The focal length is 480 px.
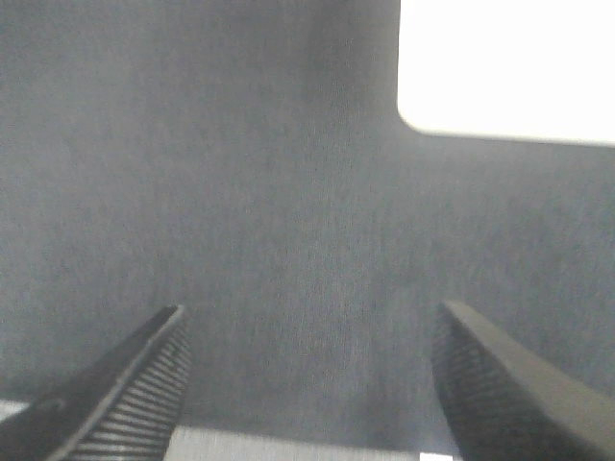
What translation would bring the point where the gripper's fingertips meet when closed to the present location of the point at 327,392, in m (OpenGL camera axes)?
(0.013, -0.088, -0.201)

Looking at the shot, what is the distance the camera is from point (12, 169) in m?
0.413

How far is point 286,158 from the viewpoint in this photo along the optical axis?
0.413 meters

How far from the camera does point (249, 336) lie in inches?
13.40

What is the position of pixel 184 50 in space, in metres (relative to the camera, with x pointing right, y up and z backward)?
(-0.121, 0.162, -0.478)

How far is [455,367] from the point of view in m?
0.106

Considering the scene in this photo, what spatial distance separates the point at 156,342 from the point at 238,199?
0.302 meters

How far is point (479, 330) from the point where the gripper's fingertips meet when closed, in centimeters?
4.1

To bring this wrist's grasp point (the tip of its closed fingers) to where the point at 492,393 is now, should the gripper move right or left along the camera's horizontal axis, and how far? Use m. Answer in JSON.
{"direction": "right", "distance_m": 0.034}

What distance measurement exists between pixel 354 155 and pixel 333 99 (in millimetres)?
65

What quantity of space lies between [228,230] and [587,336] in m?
0.270

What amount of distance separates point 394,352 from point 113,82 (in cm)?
35.2

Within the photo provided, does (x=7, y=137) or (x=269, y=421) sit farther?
(x=7, y=137)

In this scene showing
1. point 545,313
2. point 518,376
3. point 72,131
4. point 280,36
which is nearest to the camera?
point 518,376

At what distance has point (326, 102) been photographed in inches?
17.42

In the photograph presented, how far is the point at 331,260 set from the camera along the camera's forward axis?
36.7cm

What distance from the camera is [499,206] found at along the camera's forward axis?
0.387 m

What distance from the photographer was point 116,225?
1.264ft

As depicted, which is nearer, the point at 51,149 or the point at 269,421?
the point at 269,421

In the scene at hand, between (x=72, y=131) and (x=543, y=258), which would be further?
(x=72, y=131)

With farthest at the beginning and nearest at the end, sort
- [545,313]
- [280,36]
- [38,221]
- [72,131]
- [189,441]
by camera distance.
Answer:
[280,36] → [72,131] → [38,221] → [545,313] → [189,441]

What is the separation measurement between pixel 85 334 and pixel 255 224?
0.145 m

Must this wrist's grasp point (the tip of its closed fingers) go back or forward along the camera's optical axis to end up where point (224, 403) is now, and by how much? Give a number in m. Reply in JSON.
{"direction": "forward", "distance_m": 0.199}

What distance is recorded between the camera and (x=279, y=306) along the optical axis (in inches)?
13.80

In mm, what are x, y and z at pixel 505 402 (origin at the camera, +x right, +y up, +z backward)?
(34, -33, -84)

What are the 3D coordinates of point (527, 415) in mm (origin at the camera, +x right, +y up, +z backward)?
(34, -32, -76)

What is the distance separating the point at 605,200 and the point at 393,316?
0.200m
